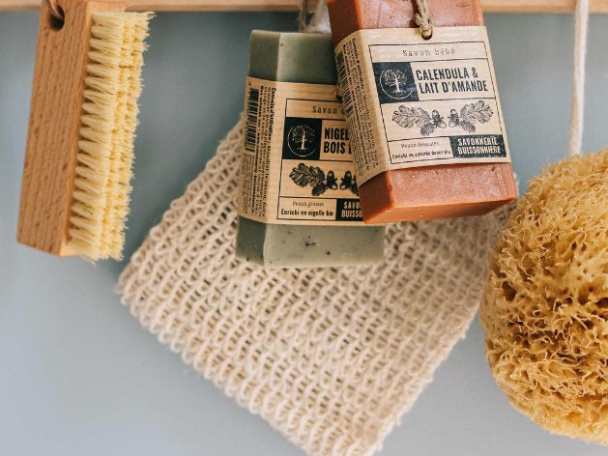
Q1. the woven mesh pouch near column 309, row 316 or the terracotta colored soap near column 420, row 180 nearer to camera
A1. the terracotta colored soap

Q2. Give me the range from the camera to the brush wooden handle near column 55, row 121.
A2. 40.4 cm

